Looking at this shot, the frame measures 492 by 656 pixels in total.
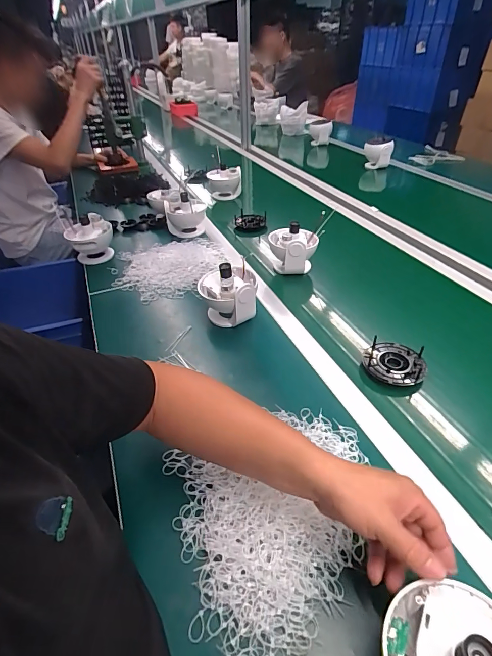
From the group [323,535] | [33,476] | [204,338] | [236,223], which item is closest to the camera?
[33,476]

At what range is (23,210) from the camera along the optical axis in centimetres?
131.0

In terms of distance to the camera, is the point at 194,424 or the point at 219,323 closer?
the point at 194,424

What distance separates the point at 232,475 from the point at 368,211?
40.90 inches

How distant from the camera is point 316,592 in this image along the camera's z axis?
14.89 inches

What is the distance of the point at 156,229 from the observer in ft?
3.638

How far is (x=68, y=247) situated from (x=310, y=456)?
139.1 centimetres

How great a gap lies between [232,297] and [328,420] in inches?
10.99

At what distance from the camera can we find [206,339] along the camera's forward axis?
0.729 m

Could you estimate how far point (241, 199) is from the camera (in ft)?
4.478

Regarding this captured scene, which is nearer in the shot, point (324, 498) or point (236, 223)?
point (324, 498)

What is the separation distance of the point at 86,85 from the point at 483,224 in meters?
1.417

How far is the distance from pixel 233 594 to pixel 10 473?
26.2cm

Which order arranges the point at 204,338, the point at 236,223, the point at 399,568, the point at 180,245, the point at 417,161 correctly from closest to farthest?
the point at 399,568 < the point at 204,338 < the point at 180,245 < the point at 236,223 < the point at 417,161

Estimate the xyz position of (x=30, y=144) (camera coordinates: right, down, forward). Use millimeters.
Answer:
(-661, -560, 1131)

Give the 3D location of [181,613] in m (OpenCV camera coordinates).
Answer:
(-0.065, 0.289, 0.374)

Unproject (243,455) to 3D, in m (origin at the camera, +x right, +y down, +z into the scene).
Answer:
(-0.003, 0.136, 0.394)

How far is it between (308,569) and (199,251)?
0.754 meters

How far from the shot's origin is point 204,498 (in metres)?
0.463

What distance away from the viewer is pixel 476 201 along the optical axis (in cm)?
134.3

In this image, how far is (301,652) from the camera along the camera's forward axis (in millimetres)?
348

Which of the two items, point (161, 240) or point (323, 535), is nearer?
point (323, 535)

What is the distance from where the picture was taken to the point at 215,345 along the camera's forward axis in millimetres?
718
